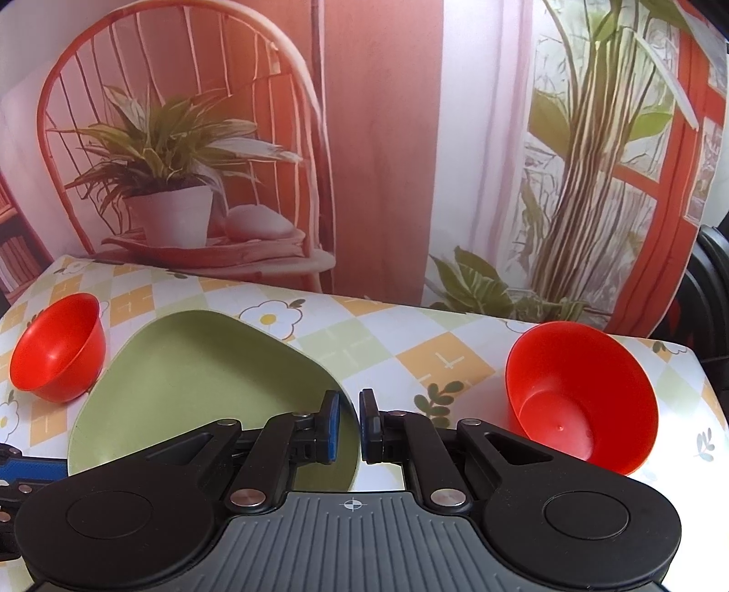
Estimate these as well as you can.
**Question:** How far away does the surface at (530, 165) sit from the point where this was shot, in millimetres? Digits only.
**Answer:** 295

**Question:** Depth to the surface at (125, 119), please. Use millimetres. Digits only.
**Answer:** 284

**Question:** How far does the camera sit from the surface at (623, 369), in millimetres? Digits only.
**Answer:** 180

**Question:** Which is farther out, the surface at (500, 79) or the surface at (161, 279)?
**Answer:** surface at (161, 279)

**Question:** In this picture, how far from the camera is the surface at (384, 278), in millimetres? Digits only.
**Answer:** 431

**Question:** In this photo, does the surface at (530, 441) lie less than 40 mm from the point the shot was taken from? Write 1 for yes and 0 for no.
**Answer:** 0

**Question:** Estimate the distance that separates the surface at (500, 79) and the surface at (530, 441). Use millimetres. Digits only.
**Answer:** 321

